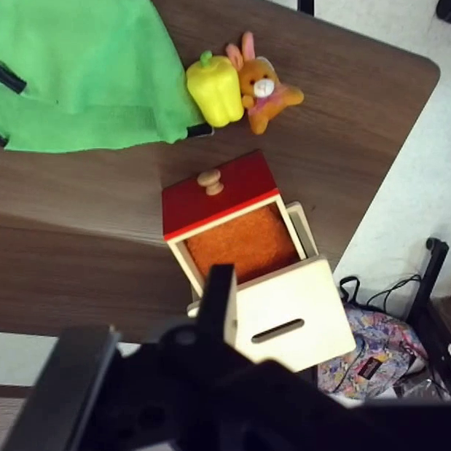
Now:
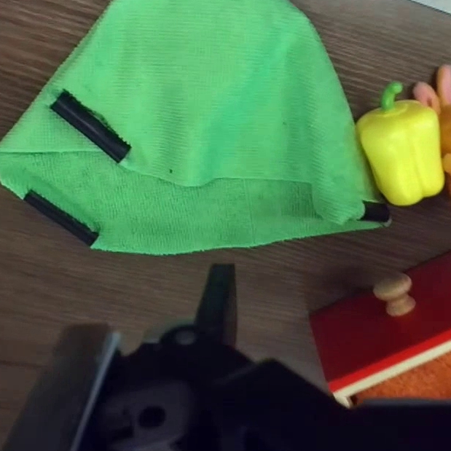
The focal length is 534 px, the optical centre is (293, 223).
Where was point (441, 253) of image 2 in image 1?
[251, 152]
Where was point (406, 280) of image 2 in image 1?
[217, 174]
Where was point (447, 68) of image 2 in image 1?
[249, 34]
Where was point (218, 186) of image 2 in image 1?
[93, 108]
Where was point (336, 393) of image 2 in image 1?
[170, 241]
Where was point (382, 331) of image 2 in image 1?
[202, 203]
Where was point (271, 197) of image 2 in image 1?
[132, 115]
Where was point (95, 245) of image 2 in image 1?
[6, 147]
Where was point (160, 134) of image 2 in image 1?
[48, 76]
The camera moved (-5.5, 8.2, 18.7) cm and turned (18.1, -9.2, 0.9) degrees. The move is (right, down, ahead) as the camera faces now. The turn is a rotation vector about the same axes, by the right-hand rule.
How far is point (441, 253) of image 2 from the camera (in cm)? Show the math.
Match in image 1: (251, 152)
Lens distortion: small
With the camera's turn undone = (251, 152) rotated by (-18.1, 9.2, -0.9) degrees = (338, 323)
Disparity in x = 338 - 441 = -103 px
Pixels from centre = 338 - 293 = 45 px
Depth = (focal length * move right - pixels from centre * move ahead) / disparity = (534 * (-5.5) - 45 * 18.7) / (-103) = (-2937 - 841.5) / (-103) = -3778.5 / (-103) = 36.7 cm
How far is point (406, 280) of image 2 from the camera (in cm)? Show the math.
Match in image 1: (217, 174)
Lens distortion: small
With the camera's turn undone = (217, 174) rotated by (-18.1, 9.2, -0.9) degrees = (304, 345)
Disparity in x = 304 - 406 = -102 px
Pixels from centre = 304 - 293 = 11 px
Depth = (focal length * move right - pixels from centre * move ahead) / disparity = (534 * (-5.5) - 11 * 18.7) / (-102) = (-2937 - 205.7) / (-102) = -3142.7 / (-102) = 30.8 cm
